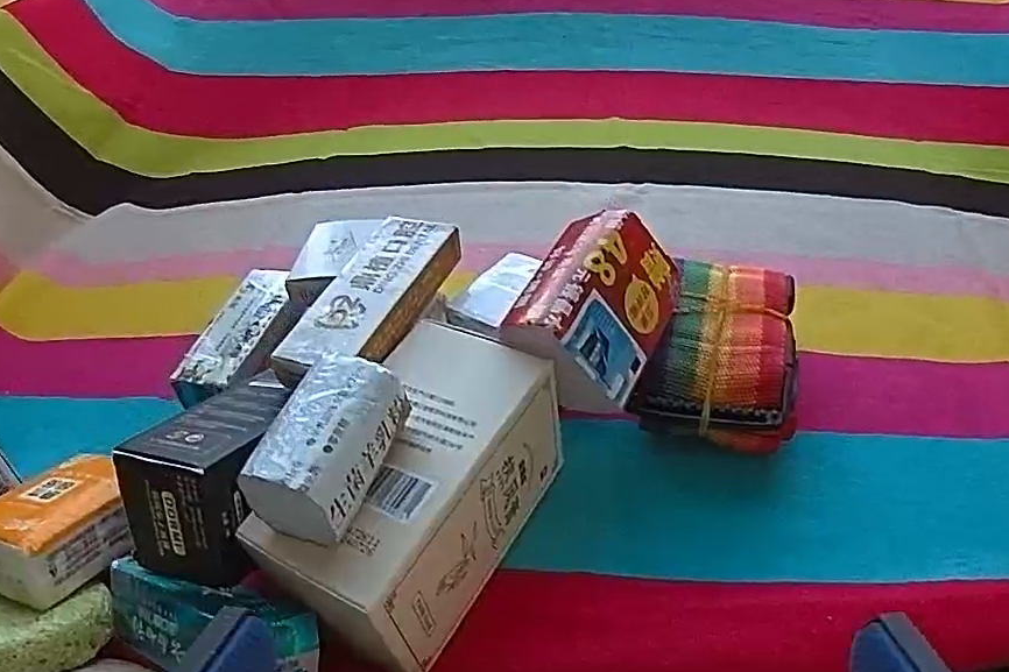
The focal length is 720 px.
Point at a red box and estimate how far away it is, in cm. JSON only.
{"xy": [594, 311], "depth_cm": 21.9}
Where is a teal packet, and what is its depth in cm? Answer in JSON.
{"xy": [161, 615], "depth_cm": 17.8}
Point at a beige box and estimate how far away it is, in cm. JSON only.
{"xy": [471, 464], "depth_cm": 19.3}
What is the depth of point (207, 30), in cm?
49.2
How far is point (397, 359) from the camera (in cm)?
22.4
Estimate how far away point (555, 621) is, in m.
0.215
